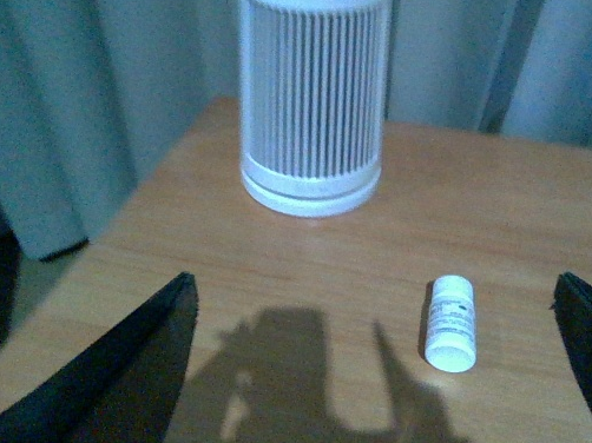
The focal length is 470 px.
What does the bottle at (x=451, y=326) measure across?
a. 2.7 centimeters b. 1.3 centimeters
a
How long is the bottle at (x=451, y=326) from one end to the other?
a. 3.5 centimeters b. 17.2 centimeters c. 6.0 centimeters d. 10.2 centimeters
c
